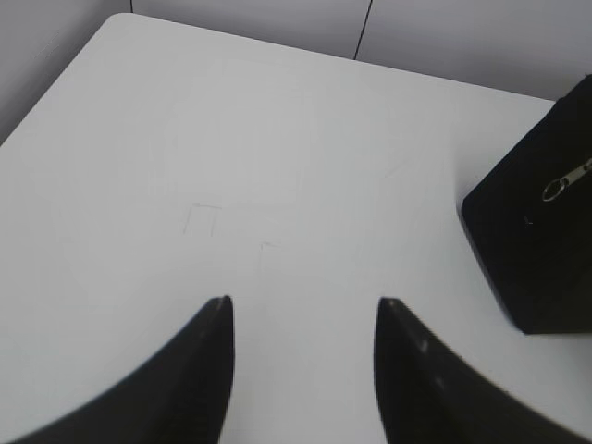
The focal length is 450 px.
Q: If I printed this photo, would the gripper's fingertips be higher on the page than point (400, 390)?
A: yes
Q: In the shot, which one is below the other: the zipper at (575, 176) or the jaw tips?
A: the jaw tips
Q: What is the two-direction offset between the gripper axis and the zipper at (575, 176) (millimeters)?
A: 198 mm right / 22 mm down
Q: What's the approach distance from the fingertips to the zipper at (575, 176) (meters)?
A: 0.220 m
